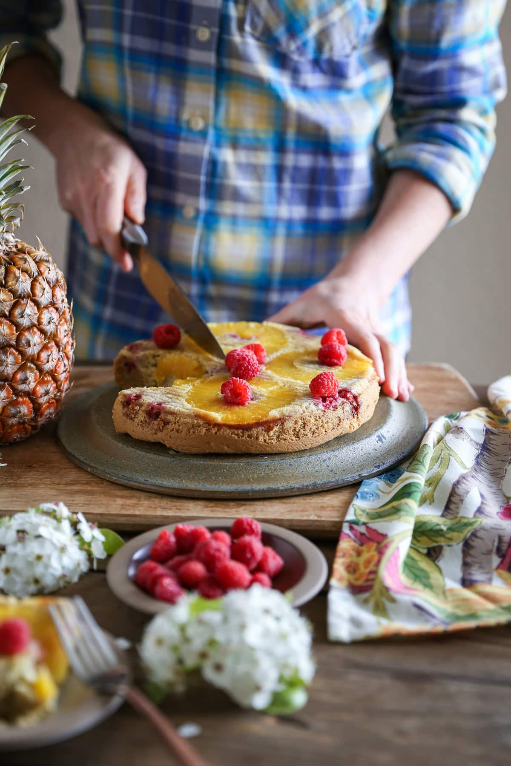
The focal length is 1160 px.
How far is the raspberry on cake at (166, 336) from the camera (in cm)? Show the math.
Endpoints: (152, 336), (181, 336)
True size ≈ 2.6 cm
Size in pixels = 181 - 152 = 29 px
Distance = focal length × true size / size in pixels = 1160 × 2.6 / 29 = 104.0 cm
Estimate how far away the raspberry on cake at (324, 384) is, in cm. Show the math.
Endpoints: (309, 384), (339, 384)
True size ≈ 2.3 cm
Size in pixels = 339 - 309 = 30 px
Distance = focal length × true size / size in pixels = 1160 × 2.3 / 30 = 88.9 cm
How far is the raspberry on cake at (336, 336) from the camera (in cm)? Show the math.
Endpoints: (321, 340), (347, 341)
True size ≈ 2.3 cm
Size in pixels = √((347 - 321)² + (341 - 340)²) = 26 px
Distance = focal length × true size / size in pixels = 1160 × 2.3 / 26 = 102.6 cm
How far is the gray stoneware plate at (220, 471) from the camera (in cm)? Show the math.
Endpoints: (57, 432), (415, 448)
True size ≈ 27.5 cm
Size in pixels = √((415 - 57)² + (448 - 432)²) = 358 px
Distance = focal length × true size / size in pixels = 1160 × 27.5 / 358 = 89.1 cm
